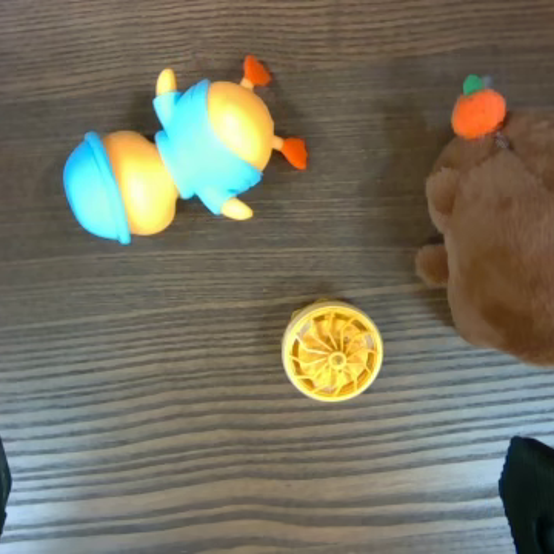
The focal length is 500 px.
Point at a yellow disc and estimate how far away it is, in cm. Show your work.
Position in the image: (333, 340)
Edges: (282, 351), (382, 351)
Size in the image = 382 - 282 = 100 px
Physical size ≈ 5.1 cm
Distance from the camera = focal length · physical size / size in the image = 500 · 5.1 / 100 = 25.5 cm
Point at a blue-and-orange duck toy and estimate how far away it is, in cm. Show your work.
Position in the image: (128, 176)
Edges: (63, 174), (273, 130)
Size in the image = √((273 - 63)² + (174 - 130)²) = 215 px
Physical size ≈ 9.8 cm
Distance from the camera = focal length · physical size / size in the image = 500 · 9.8 / 215 = 22.8 cm
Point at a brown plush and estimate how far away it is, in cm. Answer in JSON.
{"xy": [548, 266], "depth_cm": 18.9}
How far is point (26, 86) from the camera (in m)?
0.261
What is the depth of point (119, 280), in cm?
27.2
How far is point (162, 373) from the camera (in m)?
0.277
